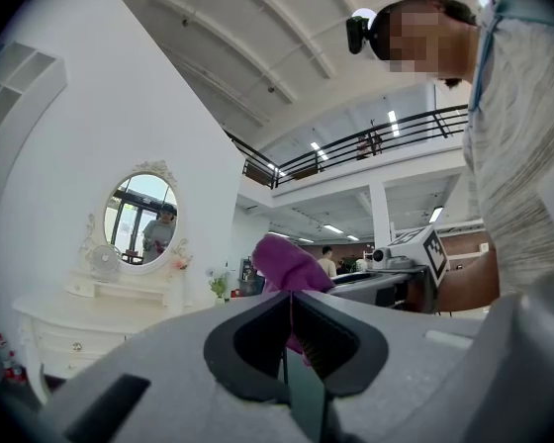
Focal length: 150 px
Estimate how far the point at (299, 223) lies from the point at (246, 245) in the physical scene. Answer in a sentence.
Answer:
The 3D distance between the point at (246, 245) and the point at (299, 223) comes to 1.82 m.
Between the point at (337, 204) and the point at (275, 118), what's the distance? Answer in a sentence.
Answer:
The real-world distance between the point at (337, 204) and the point at (275, 118) is approximately 3.38 m.
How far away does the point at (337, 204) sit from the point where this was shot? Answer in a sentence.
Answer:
The point at (337, 204) is at a depth of 3.53 m.
